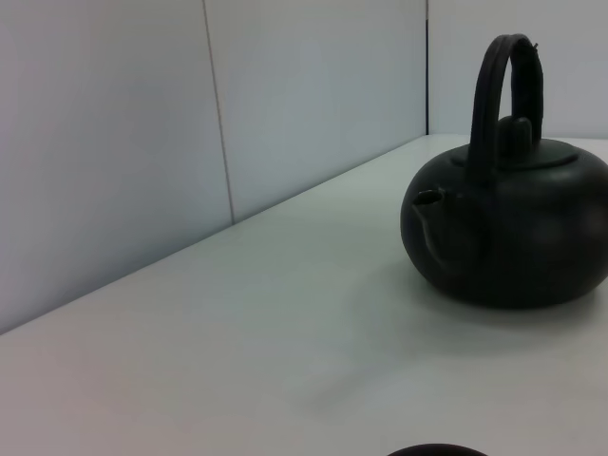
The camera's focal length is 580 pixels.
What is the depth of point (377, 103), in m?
0.738
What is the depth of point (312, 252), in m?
0.469
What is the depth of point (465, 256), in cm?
32.4
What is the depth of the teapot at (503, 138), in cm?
33.4
